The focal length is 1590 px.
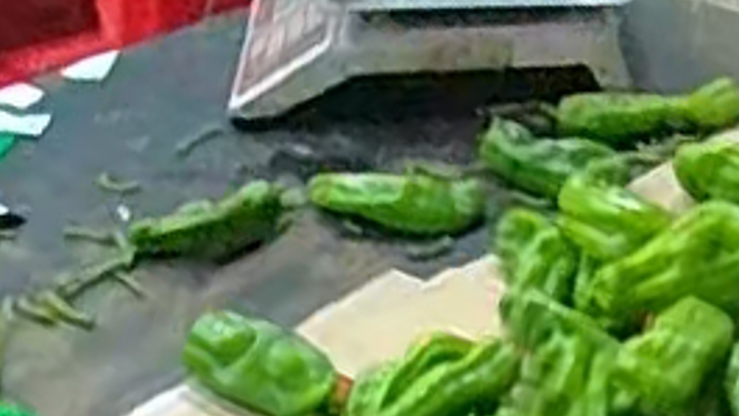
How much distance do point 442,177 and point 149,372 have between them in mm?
265

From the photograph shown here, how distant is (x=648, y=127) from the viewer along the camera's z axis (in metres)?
1.228

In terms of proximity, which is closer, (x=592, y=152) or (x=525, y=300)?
(x=525, y=300)

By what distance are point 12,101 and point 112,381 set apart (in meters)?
0.436

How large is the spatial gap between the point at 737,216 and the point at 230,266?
36.3 cm

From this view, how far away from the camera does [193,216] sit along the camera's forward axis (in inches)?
44.28

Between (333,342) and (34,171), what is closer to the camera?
(333,342)

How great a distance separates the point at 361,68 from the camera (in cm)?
122.9

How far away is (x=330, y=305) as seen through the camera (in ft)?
3.368

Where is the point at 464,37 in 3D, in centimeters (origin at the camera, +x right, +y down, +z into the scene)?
(7.5, -13.5, 125.7)

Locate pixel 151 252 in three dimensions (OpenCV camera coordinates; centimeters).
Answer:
(-14.7, 3.0, 109.8)

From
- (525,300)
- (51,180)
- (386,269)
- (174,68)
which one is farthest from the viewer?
(174,68)

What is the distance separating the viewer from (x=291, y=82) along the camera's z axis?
1.246 meters

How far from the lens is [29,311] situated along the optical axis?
1.032m

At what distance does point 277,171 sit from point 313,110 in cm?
6.5

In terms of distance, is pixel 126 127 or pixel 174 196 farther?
pixel 126 127

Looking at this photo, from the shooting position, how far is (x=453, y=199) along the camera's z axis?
110.9 centimetres

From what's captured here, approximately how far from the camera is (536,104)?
1226mm

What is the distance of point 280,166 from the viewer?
1.220 metres

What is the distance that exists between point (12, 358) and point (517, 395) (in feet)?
1.076

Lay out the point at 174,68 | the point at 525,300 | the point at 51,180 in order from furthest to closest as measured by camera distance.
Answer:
the point at 174,68
the point at 51,180
the point at 525,300

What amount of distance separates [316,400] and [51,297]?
0.254 meters

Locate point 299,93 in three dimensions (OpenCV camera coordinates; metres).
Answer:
(-0.054, -0.089, 1.241)
